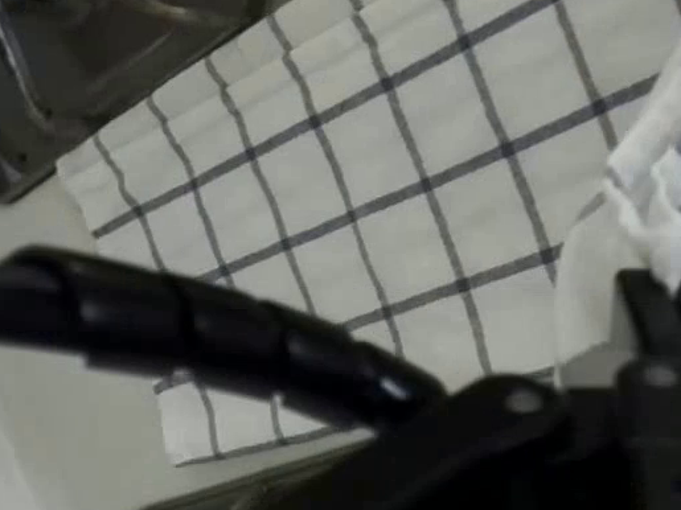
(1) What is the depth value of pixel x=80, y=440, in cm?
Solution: 52.5 centimeters
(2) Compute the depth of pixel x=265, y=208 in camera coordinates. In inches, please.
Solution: 15.8 inches
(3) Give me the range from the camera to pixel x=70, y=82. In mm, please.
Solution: 460 millimeters
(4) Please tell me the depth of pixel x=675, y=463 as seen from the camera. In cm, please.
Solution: 9.7 centimeters
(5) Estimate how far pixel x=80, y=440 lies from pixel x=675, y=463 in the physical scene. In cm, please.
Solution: 46.4 centimeters
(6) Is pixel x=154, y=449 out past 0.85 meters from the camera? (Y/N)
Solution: N
